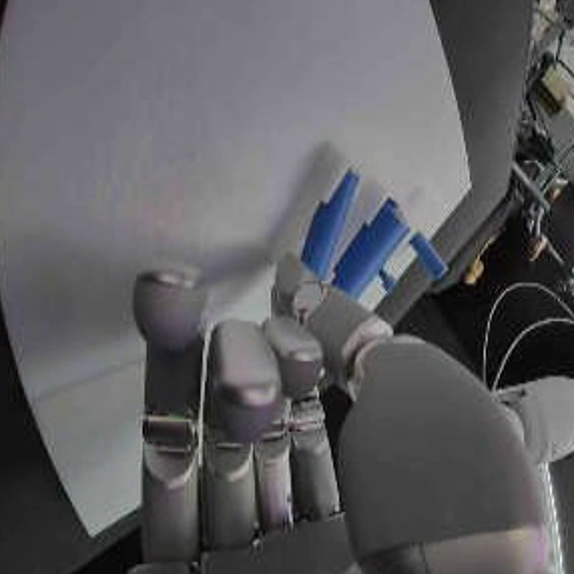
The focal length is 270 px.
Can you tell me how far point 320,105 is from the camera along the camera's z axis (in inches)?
3.63

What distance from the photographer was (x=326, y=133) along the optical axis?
103 millimetres

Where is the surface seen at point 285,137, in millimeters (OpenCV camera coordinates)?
(-1, -43, 95)

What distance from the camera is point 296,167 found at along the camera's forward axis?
0.353 feet

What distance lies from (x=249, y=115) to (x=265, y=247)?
5.7cm

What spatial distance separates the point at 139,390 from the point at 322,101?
13.9cm

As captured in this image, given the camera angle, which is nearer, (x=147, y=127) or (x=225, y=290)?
(x=147, y=127)

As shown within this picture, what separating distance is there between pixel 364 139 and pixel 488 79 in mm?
124

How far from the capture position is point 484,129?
0.197 metres

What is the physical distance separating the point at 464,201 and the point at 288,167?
0.321 metres

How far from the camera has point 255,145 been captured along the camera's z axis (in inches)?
3.54

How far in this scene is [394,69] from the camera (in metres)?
0.096

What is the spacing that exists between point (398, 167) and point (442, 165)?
0.066m

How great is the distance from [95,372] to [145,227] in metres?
0.060

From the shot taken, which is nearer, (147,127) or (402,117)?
(147,127)

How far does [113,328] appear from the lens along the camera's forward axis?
9.7cm

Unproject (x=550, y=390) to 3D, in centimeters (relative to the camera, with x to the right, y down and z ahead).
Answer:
(37.9, 10.1, 25.4)

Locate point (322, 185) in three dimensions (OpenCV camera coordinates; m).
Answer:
(0.015, -0.038, 0.124)

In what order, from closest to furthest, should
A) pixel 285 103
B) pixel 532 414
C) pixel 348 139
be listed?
pixel 285 103, pixel 348 139, pixel 532 414

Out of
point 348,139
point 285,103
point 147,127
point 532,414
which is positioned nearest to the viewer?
point 147,127

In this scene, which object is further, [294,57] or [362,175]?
[362,175]

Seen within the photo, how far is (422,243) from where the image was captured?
23.1 centimetres

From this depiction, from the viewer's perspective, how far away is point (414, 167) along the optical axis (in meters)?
0.161
